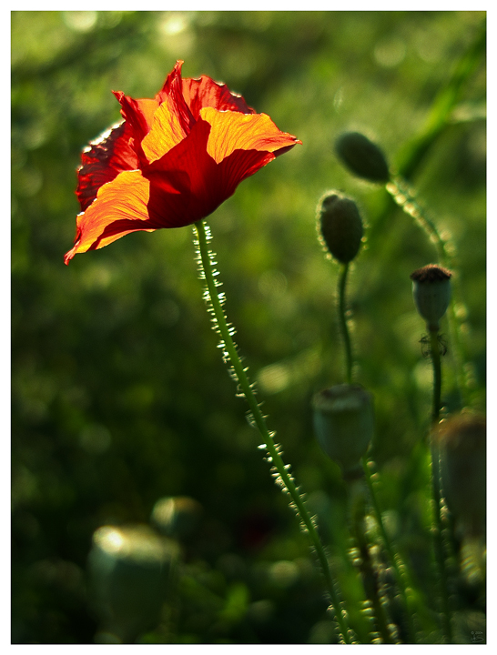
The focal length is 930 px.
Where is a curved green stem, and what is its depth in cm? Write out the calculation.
Pixel: (259, 418)
Edges: (194, 225), (347, 643)
Span in the image = sqrt((347 - 194)^2 + (643 - 225)^2) = 445 px
True span: about 12.4 cm
Distance = focal length * true span / span in the image = 930 * 12.4 / 445 = 25.9 cm
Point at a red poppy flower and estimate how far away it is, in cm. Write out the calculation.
Pixel: (170, 159)
Edges: (65, 257), (254, 110)
Span in the image = sqrt((254 - 65)^2 + (257 - 110)^2) = 239 px
True span: about 7.0 cm
Distance = focal length * true span / span in the image = 930 * 7.0 / 239 = 27.2 cm
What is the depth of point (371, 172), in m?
0.354
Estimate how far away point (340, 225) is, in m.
0.292
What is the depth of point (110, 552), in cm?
29.8
